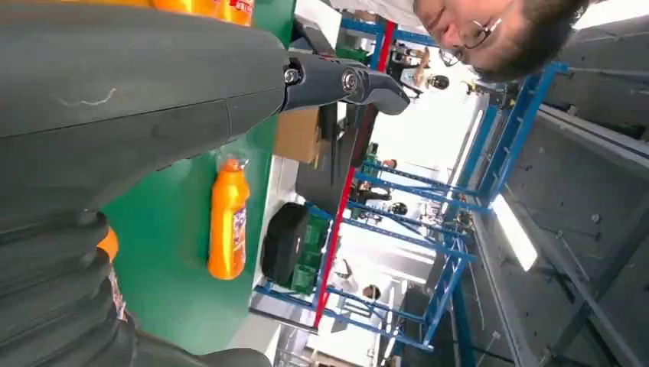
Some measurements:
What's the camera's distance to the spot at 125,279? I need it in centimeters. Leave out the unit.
50.2
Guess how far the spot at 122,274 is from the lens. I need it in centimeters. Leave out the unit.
49.1
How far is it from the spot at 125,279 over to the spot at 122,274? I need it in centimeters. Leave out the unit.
1.5
